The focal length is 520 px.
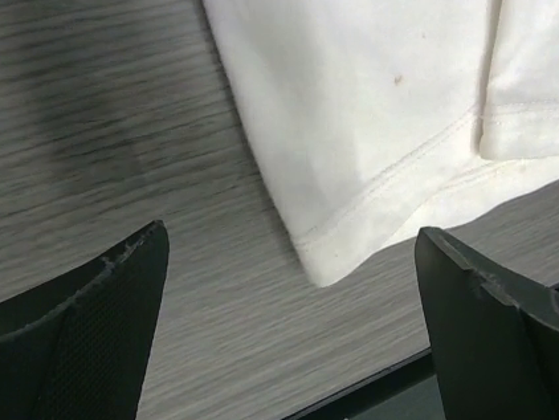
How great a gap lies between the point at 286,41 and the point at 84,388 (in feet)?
0.356

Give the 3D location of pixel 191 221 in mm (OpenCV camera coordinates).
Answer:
(-28, 4, 170)

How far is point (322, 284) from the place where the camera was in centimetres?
19.0

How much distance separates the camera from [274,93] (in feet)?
0.528

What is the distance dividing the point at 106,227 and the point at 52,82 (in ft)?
0.149

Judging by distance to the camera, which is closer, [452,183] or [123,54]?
[123,54]

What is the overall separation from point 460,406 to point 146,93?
0.113 meters

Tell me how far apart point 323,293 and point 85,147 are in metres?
0.104

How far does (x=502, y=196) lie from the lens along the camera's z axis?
0.719 feet

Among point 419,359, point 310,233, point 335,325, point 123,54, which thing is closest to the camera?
point 123,54

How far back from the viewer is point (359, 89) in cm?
17.2

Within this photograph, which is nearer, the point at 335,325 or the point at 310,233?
the point at 310,233

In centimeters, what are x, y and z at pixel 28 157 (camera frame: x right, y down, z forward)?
(-6.8, -1.5, 14.3)

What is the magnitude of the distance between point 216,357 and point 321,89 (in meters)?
0.105

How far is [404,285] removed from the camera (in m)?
0.220

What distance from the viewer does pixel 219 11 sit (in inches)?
5.66

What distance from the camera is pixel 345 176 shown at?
18.5 cm

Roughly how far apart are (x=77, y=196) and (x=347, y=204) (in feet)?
0.299

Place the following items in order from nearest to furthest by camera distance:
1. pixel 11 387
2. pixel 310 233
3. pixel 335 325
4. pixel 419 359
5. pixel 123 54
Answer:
1. pixel 11 387
2. pixel 123 54
3. pixel 310 233
4. pixel 335 325
5. pixel 419 359

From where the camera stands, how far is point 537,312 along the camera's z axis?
0.085 m

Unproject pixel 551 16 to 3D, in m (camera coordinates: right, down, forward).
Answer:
(0.105, -0.074, 0.190)

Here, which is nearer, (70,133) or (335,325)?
(70,133)

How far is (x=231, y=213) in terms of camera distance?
175 mm
